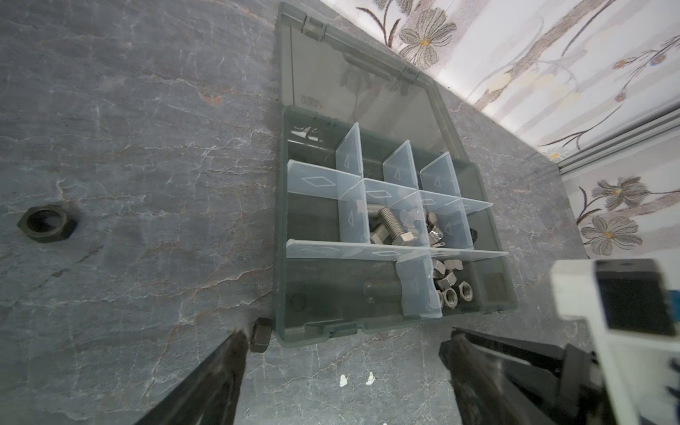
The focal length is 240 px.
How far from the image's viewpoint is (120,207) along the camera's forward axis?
0.596ft

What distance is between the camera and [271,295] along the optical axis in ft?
0.69

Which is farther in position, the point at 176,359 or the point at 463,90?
the point at 463,90

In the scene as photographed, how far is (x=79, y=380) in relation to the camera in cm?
14.5

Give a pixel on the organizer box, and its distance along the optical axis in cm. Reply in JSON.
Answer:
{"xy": [282, 258], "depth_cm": 18.0}

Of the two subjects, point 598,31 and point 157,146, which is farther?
point 598,31

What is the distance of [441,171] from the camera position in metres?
0.33

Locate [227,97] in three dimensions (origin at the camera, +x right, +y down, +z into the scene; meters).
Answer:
(-0.130, -0.113, 0.256)

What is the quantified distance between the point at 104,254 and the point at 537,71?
0.75m

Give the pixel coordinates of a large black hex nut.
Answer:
[46,223]

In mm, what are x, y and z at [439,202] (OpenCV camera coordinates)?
(116, -9, 300)

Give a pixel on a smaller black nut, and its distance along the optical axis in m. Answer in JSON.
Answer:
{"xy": [260, 335], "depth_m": 0.180}

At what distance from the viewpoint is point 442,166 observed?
0.33 m

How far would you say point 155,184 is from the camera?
0.20 meters

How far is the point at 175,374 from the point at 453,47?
62.8cm

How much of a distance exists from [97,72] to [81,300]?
7.04 inches

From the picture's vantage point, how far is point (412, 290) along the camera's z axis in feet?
0.85

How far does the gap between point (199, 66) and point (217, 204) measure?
14.8 cm

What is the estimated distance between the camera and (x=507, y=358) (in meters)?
0.19
